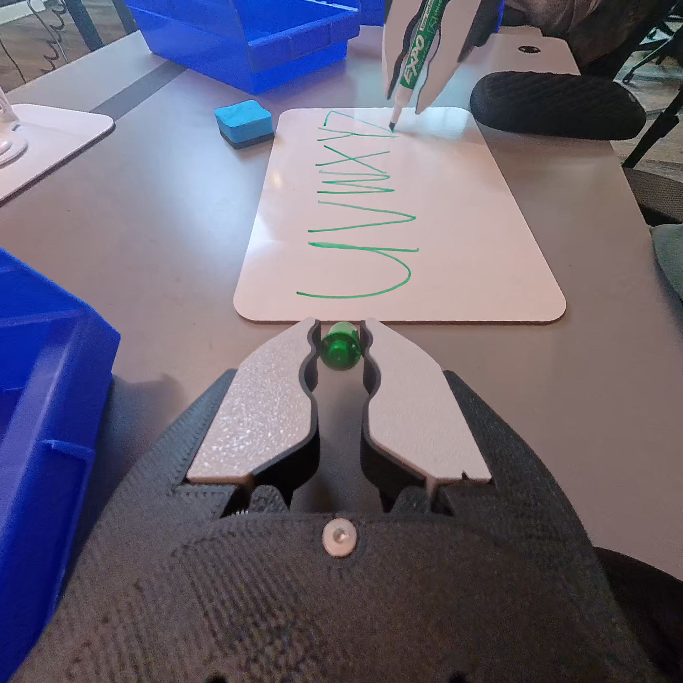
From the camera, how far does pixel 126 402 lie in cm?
16.5

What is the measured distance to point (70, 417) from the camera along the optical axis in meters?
0.120

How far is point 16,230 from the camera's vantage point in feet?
0.794

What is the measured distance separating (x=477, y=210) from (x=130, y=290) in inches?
11.30

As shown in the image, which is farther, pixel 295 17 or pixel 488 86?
pixel 295 17

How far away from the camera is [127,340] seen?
18.6cm

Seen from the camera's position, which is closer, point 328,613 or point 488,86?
point 328,613

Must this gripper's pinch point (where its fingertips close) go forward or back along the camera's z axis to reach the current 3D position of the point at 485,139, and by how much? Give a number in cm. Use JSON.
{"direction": "forward", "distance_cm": 17.4}

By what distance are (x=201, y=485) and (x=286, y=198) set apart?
0.259 meters

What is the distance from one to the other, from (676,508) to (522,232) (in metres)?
0.197

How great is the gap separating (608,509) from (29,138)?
1.920 ft

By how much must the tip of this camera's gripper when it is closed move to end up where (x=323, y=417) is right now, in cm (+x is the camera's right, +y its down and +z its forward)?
(-1.0, 5.1, 1.5)

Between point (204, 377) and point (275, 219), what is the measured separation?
0.488 feet

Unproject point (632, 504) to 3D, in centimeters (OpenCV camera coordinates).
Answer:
(13.9, 7.8, 13.7)

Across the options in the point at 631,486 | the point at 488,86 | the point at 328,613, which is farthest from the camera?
the point at 488,86

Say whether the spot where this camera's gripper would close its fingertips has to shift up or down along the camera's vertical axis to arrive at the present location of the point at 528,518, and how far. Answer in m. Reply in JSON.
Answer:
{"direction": "down", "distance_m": 0.044}

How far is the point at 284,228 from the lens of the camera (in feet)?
0.790

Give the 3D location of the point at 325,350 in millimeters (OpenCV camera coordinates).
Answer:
(-7, 4, 122)

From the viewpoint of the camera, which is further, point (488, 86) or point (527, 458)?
point (488, 86)

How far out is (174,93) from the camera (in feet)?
1.268

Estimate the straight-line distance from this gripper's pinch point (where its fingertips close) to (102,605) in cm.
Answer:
11.7

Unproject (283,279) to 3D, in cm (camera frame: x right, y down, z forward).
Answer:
(-4.3, -4.6, 21.1)

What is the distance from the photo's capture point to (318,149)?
1.005ft

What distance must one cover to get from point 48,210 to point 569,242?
448 mm

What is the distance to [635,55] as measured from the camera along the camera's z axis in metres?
2.390

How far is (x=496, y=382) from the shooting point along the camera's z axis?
170mm

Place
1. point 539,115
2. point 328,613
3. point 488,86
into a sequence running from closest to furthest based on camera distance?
1. point 328,613
2. point 539,115
3. point 488,86
